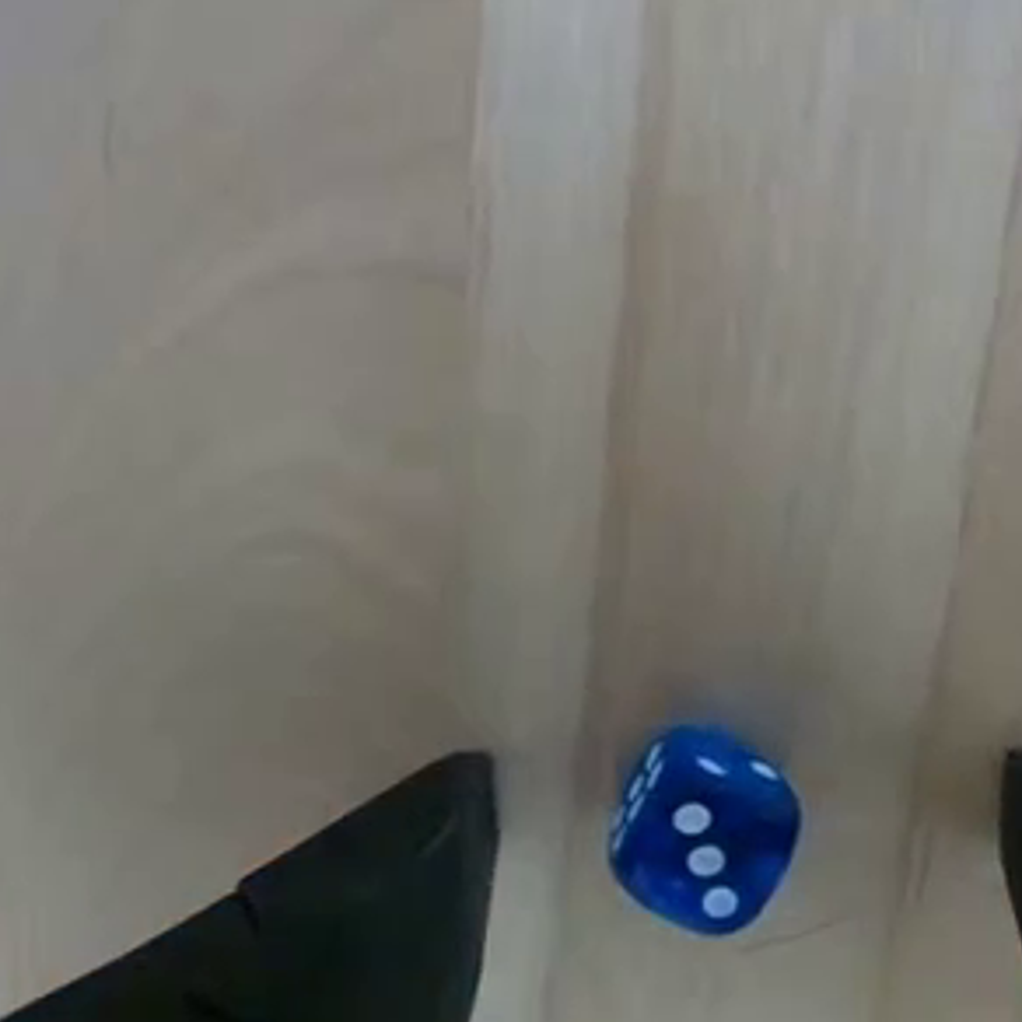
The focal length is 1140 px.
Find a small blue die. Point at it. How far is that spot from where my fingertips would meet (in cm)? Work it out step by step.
Where the fingertips would meet: pixel (738, 801), depth ≈ 11.0 cm
Small blue die: pixel (705, 831), depth ≈ 10.2 cm
Ahead = object depth - fingertip depth = 10.2 - 11.0 = -0.8 cm
Right of the fingertips ≈ -0.4 cm
Down from the fingertips ≈ 0.1 cm
Total distance = √(ahead² + right² + down²) = √((-0.8)² + (-0.4)² + 0.1²) = 0.9 cm
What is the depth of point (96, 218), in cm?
9.6
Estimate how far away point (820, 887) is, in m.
0.11
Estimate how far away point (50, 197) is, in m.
0.10
